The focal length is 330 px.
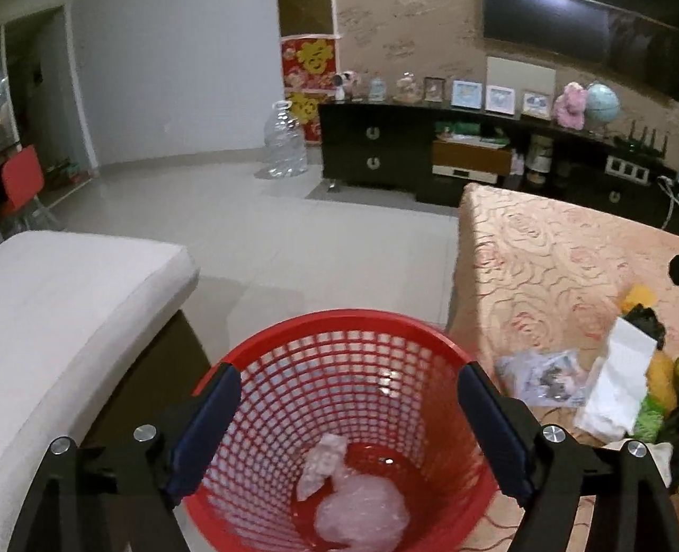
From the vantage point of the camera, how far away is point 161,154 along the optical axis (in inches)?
90.55

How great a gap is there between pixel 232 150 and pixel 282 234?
1212 mm

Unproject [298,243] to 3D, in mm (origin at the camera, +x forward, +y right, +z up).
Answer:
(1222, -154, 123)

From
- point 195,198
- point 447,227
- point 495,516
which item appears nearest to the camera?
point 495,516

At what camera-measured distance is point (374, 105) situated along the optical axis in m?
1.226

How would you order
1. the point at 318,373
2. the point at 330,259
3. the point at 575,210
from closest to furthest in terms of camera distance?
the point at 318,373, the point at 575,210, the point at 330,259

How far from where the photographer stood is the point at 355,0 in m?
1.276

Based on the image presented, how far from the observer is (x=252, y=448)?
24.9cm

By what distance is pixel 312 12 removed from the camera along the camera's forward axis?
135.6cm

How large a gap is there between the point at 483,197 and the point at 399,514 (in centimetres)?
54.5

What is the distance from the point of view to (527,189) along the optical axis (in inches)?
54.57

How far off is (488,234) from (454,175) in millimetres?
1005

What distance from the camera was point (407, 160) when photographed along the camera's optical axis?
134.0cm

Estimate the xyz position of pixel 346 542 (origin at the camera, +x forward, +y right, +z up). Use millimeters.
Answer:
(210, 4, -225)

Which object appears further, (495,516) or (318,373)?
(318,373)

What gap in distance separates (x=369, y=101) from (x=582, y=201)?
3.316 ft

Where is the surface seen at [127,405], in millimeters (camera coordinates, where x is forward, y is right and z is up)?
(372, -306, -184)

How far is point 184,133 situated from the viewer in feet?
6.948

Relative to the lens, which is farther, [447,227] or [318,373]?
[447,227]

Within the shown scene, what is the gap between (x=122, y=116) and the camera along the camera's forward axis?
7.109ft

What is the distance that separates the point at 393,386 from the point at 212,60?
7.423ft

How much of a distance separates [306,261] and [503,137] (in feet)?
3.307

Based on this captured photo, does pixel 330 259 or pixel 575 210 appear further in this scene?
pixel 330 259
